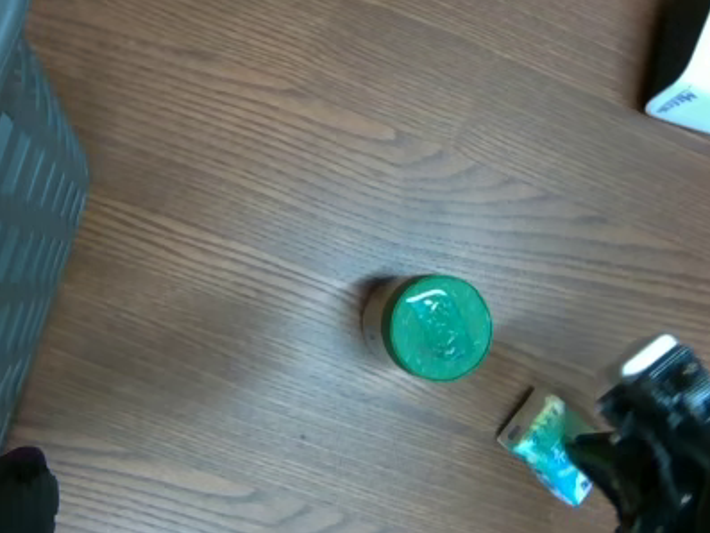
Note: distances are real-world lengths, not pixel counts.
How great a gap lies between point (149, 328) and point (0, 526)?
34.0cm

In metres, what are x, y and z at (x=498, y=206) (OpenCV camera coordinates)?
(0.111, -0.046, 0.456)

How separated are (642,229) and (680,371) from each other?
20.1 centimetres

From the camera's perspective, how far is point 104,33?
40.8 centimetres

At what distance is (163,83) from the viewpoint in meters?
0.414

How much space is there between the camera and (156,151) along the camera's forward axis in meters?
0.410

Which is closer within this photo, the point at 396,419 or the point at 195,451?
the point at 195,451

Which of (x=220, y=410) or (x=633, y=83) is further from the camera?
(x=633, y=83)

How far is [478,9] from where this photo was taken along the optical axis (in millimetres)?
461

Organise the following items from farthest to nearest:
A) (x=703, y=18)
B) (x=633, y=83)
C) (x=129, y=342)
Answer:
(x=633, y=83), (x=703, y=18), (x=129, y=342)

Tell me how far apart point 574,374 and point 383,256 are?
18.0 centimetres

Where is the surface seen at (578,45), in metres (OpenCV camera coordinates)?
(0.180, -0.178, 0.475)

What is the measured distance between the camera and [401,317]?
349 millimetres

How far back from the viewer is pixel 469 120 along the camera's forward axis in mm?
455

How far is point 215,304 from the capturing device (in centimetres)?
41.2

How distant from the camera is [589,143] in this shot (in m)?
0.473

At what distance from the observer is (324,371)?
424 millimetres

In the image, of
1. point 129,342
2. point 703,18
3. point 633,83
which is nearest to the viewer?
point 129,342

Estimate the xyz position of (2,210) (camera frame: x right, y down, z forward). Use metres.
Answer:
(-0.138, -0.022, 0.222)

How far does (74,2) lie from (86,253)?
0.177 m

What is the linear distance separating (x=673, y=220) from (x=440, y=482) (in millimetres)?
285

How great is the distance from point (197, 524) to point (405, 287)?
22.6 cm

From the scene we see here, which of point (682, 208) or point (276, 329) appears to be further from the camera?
point (682, 208)
